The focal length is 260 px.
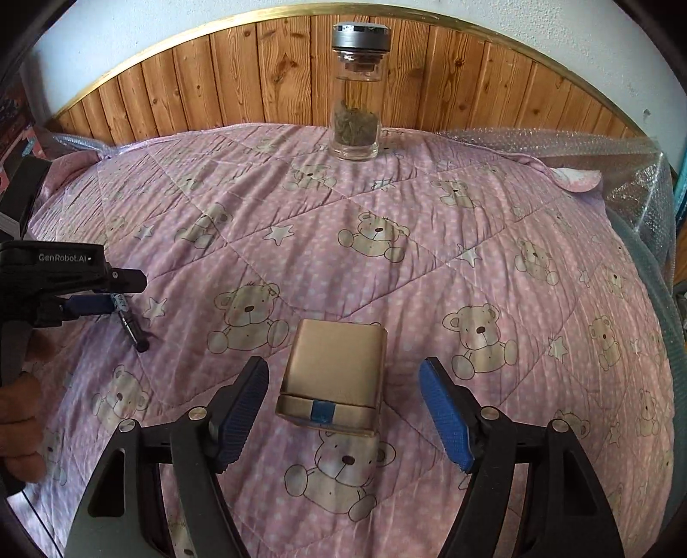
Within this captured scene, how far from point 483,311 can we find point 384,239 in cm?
10.5

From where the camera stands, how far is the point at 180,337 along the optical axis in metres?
0.170

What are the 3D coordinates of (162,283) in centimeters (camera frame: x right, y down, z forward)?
(-16.1, -0.6, 19.5)

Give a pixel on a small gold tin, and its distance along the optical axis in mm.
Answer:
(335, 365), 118 mm

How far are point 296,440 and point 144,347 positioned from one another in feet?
0.445

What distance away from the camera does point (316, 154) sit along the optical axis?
32.1 centimetres

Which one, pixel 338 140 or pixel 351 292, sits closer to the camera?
pixel 351 292

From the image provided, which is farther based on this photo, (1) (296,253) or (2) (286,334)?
(1) (296,253)

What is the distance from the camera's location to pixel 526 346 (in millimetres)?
170

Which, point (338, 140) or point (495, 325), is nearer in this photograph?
point (495, 325)

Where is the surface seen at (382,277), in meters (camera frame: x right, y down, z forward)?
(0.031, -0.010, 0.204)

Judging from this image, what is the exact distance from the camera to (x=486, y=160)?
0.348 m

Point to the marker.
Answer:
(130, 323)

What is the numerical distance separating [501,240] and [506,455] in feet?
0.792

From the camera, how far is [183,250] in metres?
0.216

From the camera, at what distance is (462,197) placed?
0.276m

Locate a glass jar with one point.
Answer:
(356, 125)

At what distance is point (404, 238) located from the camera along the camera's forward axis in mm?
231

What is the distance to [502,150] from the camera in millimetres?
366

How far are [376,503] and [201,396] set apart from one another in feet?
0.422
